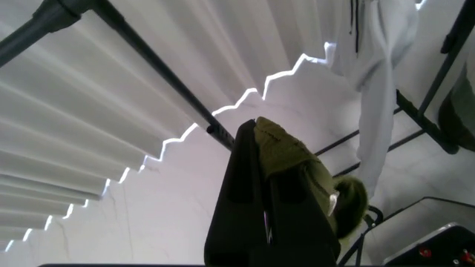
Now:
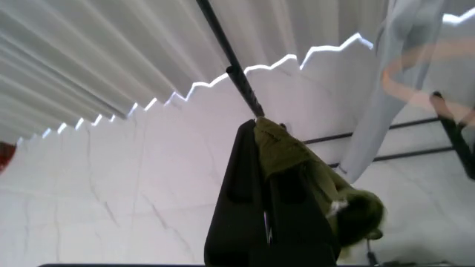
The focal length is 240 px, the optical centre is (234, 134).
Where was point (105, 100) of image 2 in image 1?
[74, 187]
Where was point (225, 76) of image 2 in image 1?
[195, 127]
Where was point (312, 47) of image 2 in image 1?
[267, 77]
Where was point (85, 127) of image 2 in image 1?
[57, 223]
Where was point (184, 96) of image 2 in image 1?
[157, 156]
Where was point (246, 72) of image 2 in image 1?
[213, 117]
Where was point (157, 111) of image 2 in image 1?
[133, 180]
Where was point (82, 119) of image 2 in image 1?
[50, 216]
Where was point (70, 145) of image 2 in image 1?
[42, 249]
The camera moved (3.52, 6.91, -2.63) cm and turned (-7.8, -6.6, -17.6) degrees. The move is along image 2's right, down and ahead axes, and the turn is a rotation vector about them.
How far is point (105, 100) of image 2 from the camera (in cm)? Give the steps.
Same point in image 1: (74, 187)
Lens distortion: small
Without the rotation = (74, 187) rotated by (7.8, 6.6, 17.6) degrees = (109, 109)
Shift in y = 109 - 100 = 9 px, too small to triangulate
Depth by eye ≈ 169.4 cm
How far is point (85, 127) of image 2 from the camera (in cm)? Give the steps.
Same point in image 1: (57, 223)
Lens distortion: small
Without the rotation = (57, 223) rotated by (7.8, 6.6, 17.6) degrees = (88, 135)
Shift in y = 135 - 127 = 8 px, too small to triangulate
Depth by eye ≈ 196.7 cm
